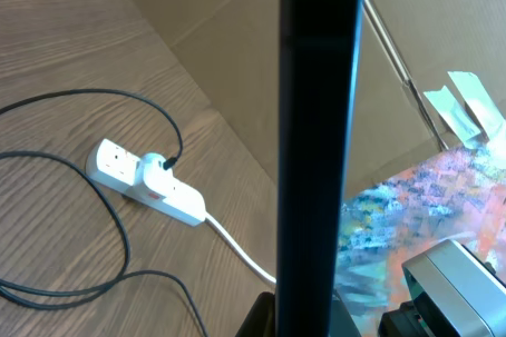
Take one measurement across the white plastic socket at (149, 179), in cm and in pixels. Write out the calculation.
True span ≈ 7.2 cm
Edges: (140, 201), (161, 155)
Span in the image = √((161 − 140)² + (201 − 155)²) = 51 px
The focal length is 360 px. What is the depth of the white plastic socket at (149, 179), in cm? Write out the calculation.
Distance from the camera = focal length × true span ÷ span in the image = 360 × 7.2 ÷ 51 = 50.8 cm
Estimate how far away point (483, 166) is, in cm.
98.9
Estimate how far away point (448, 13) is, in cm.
80.2
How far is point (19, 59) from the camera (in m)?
0.472
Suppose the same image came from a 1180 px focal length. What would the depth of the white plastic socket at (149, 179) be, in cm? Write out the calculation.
Distance from the camera = focal length × true span ÷ span in the image = 1180 × 7.2 ÷ 51 = 166.6 cm
